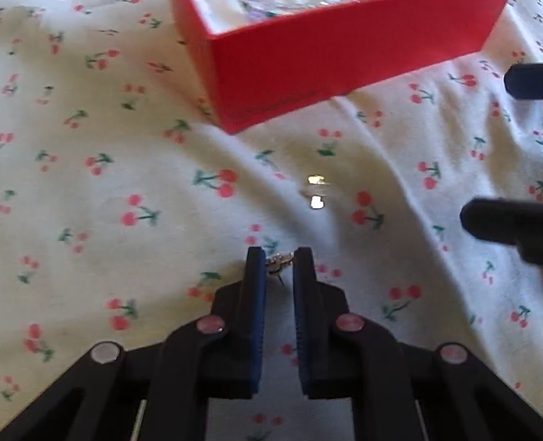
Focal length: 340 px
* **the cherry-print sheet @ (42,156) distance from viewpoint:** 13.9 centimeters
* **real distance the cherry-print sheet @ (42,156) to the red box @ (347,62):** 15.2 centimeters
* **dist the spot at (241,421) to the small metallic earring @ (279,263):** 6.4 centimeters
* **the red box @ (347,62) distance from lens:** 13.4 centimeters
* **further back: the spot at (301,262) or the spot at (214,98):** the spot at (214,98)
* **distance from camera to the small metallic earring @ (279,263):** 13.1 centimeters
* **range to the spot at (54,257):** 12.7 centimeters
